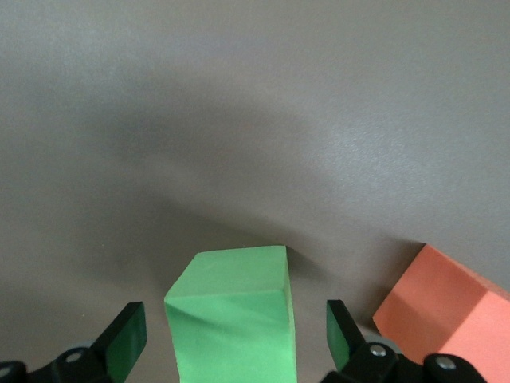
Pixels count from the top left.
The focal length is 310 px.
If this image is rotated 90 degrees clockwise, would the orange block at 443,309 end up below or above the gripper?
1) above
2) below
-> 2) below
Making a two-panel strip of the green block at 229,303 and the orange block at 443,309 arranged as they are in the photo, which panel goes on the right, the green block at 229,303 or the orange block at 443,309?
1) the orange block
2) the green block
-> 1) the orange block
